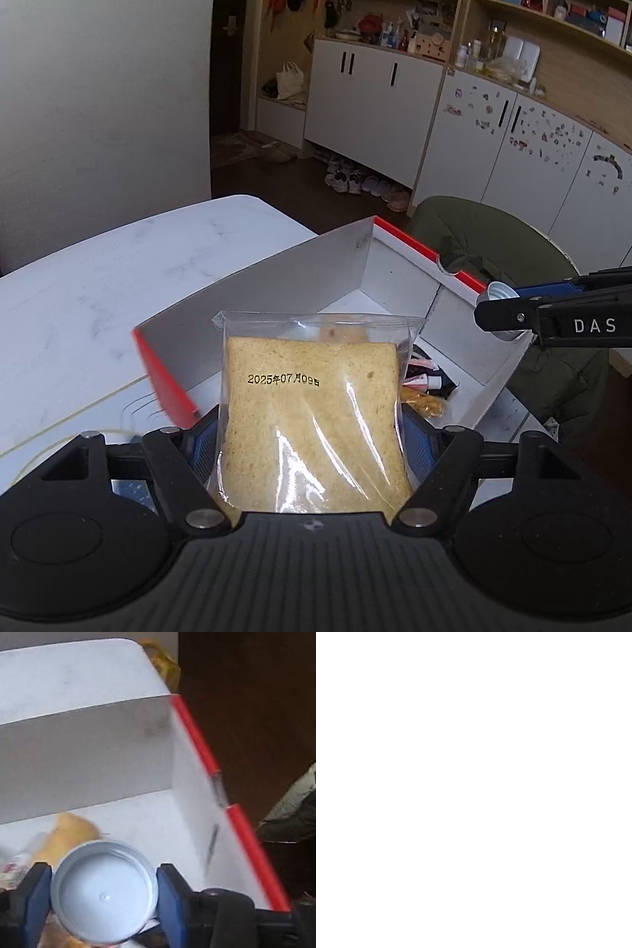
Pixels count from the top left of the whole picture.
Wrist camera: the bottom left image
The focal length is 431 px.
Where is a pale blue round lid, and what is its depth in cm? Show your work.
Location: (103, 893)
Edge pixels: (68, 852), (139, 930)
Apparent size = sqrt((139 - 68)^2 + (930 - 852)^2) = 105 px
Actual size: about 3.7 cm
Depth = focal length * actual size / apparent size = 431 * 3.7 / 105 = 15.2 cm
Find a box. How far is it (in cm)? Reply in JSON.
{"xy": [11, 748], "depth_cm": 33.3}
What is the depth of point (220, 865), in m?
0.280
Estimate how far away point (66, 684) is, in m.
0.540
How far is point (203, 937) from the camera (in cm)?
9.6
